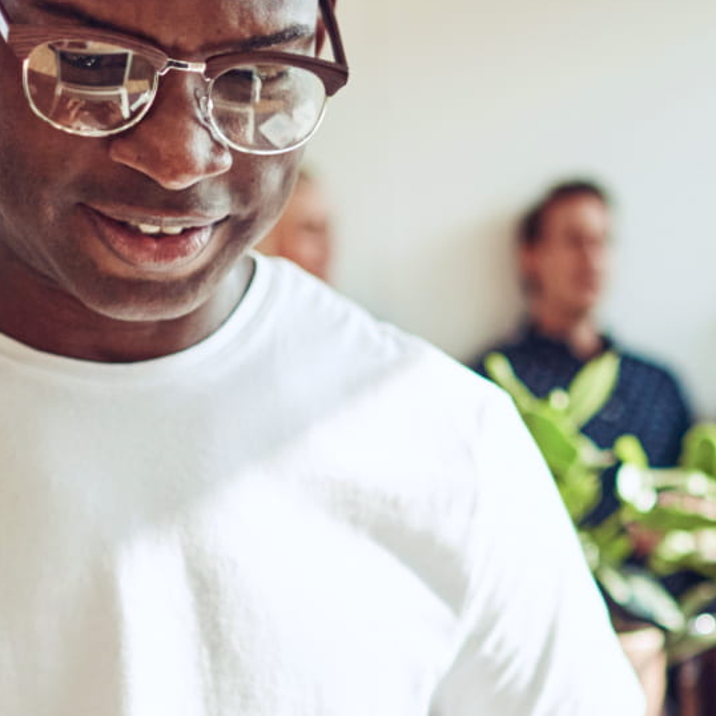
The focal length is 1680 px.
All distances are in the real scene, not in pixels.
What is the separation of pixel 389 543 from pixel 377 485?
0.07ft

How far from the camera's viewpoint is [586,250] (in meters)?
0.79

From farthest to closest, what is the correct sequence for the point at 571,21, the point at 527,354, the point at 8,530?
the point at 571,21, the point at 527,354, the point at 8,530

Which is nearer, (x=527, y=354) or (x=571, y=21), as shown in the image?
(x=527, y=354)

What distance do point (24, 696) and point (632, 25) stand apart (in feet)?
1.59

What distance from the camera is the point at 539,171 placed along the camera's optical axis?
801 mm

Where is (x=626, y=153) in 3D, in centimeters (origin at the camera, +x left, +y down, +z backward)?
(-13, -10, -84)

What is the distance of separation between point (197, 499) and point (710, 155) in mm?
432

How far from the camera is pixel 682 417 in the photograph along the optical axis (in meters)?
0.81

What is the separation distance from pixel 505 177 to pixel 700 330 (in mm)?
140

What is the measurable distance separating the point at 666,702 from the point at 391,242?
250 millimetres

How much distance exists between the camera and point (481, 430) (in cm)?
59

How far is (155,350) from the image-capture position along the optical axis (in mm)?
557

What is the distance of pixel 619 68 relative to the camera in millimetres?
851

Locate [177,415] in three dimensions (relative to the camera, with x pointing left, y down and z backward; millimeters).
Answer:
(58, 19, -549)

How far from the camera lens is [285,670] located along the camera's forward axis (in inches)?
21.4

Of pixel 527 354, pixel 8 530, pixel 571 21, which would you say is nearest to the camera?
pixel 8 530

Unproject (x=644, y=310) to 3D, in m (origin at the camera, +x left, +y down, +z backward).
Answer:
(-0.15, -0.02, -0.85)

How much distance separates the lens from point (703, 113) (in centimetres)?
87

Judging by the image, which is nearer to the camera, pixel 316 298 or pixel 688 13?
pixel 316 298

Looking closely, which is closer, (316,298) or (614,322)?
(316,298)

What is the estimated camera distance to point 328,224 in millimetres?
640

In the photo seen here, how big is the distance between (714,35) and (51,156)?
17.6 inches
